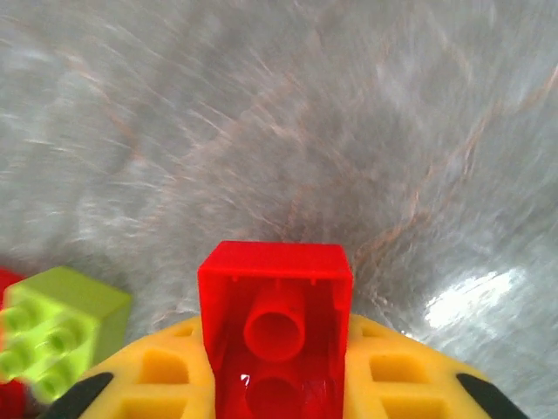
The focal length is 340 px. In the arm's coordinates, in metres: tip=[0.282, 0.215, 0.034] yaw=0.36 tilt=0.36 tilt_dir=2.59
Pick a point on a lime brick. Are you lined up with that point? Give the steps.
Lime brick: pixel (57, 332)
Going straight down, the gripper lands at: (283, 334)
Error right in the picture ≈ -0.068 m
Error up in the picture ≈ -0.003 m
Picture right, in the arm's axes = (cos(yaw), sin(yaw)) = (cos(0.36), sin(0.36)) = (0.936, 0.352)
Picture up, in the arm's axes = (-sin(yaw), cos(yaw)) = (-0.352, 0.936)
Move = error right * picture right + error up * picture up = -0.068 * (0.936, 0.352) + (-0.003) * (-0.352, 0.936) = (-0.063, -0.027) m
Goal = tip + move = (0.282, 0.215) + (-0.063, -0.027) = (0.219, 0.188) m
Length of the move = sqrt((-0.063)^2 + (-0.027)^2) = 0.069 m
Lined up (within 0.02 m)? 0.069 >= 0.02, so no
